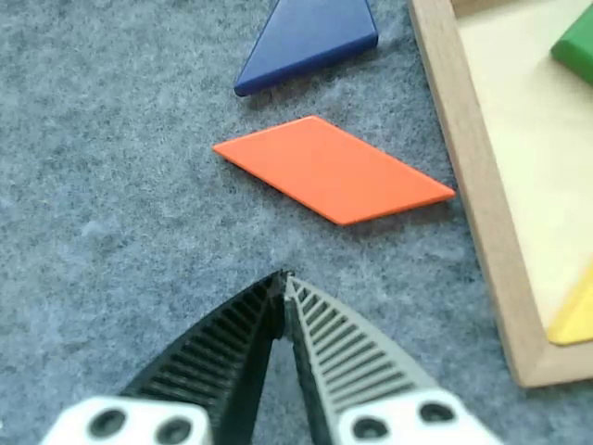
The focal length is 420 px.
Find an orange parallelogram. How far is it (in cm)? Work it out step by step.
Pixel: (333, 169)
Edges: (312, 210), (352, 135)
Size in the image = √((352 − 312)² + (210 − 135)²) = 85 px
Physical size ≈ 2.5 cm
Distance = focal length × physical size / size in the image = 420 × 2.5 / 85 = 12.4 cm
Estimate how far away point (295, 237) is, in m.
0.134
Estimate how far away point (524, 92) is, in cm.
12.2
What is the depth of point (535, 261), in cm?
12.0
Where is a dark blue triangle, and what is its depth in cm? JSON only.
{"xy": [310, 38], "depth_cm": 12.8}
